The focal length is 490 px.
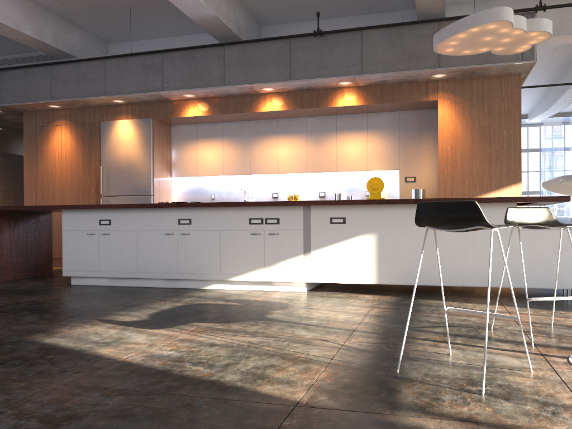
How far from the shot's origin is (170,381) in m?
2.28

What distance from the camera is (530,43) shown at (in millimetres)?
5327

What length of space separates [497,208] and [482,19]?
6.05 ft

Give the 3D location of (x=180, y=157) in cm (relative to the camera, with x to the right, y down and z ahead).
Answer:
(-217, -117, 850)

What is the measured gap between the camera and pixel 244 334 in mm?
3238

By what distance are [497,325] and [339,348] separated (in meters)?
1.31

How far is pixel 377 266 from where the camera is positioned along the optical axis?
500cm

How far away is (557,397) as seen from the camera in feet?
6.72

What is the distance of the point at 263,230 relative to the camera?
5.31m

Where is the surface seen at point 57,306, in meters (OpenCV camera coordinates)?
(-2.23, 0.72, 4.41)

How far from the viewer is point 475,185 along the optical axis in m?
6.75

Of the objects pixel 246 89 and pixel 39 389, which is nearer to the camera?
pixel 39 389

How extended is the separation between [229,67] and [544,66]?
6.92m

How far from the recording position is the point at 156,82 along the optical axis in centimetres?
745

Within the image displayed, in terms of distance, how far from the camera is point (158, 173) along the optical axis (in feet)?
26.8

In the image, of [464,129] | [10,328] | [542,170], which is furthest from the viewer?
[542,170]

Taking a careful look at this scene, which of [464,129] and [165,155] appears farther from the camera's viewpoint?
[165,155]

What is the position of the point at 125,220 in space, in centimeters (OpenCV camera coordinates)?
(-210, -6, 574)

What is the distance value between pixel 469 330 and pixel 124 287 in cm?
400

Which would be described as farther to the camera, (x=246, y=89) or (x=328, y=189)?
(x=328, y=189)

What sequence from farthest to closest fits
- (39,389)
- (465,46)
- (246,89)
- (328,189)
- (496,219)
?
(328,189), (246,89), (465,46), (496,219), (39,389)

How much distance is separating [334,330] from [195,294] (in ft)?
7.37

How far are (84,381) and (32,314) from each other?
212cm
